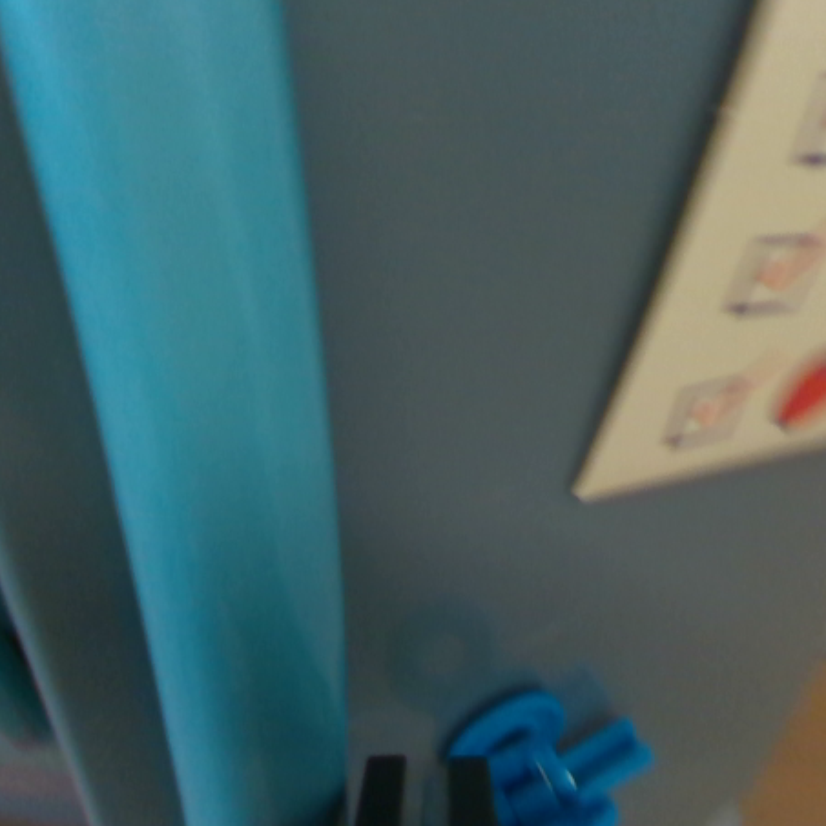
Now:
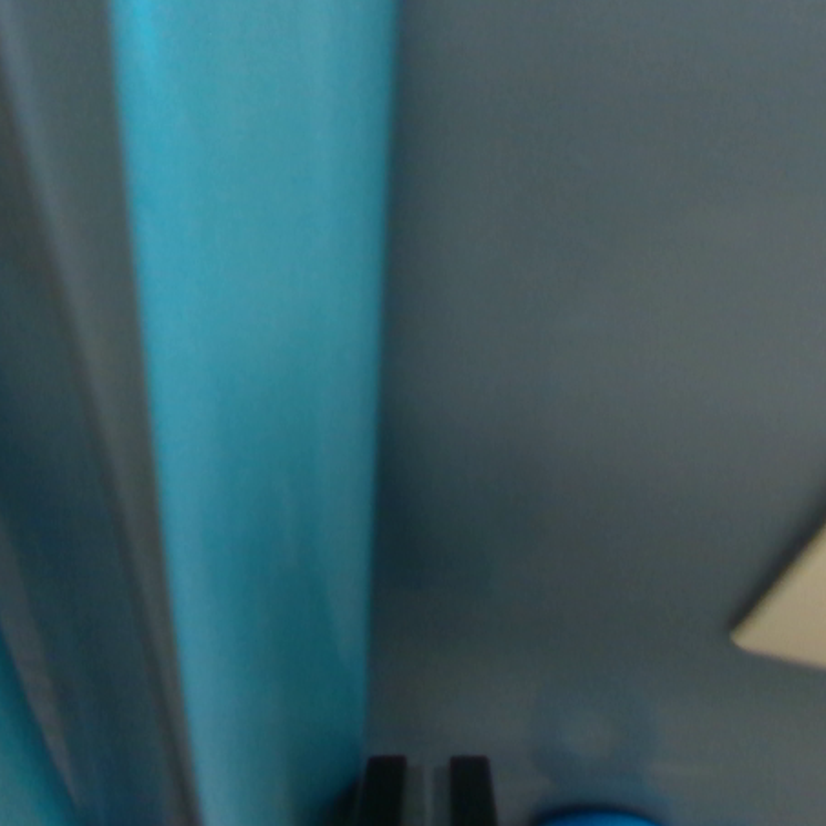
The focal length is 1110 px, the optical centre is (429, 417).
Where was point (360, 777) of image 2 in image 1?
on the gripper
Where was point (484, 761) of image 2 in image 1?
on the gripper
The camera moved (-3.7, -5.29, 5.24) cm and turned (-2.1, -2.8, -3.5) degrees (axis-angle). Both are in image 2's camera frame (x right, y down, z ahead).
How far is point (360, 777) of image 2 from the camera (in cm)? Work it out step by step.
In image 1: it moves with the camera, so can't triangulate
Depth ≈ 14.3 cm
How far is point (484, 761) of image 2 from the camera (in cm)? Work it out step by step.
In image 1: it moves with the camera, so can't triangulate
Depth ≈ 14.5 cm
